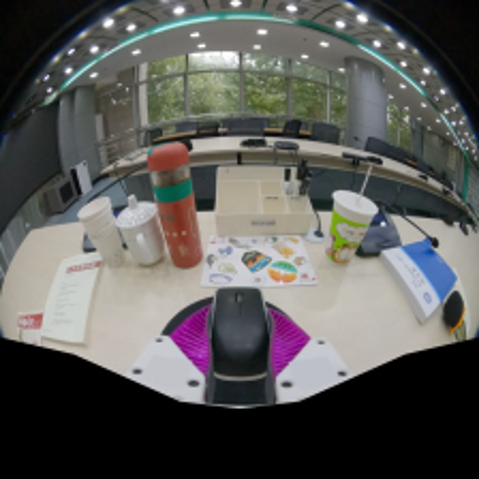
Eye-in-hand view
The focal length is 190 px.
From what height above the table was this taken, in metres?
0.258 m
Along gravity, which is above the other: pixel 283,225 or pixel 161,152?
pixel 161,152
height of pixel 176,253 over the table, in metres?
0.039 m
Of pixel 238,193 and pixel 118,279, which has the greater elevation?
pixel 238,193
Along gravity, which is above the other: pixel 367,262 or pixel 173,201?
pixel 173,201
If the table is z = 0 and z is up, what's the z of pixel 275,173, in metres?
0.111 m
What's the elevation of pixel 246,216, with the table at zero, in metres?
0.051 m
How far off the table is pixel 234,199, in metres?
0.067 m
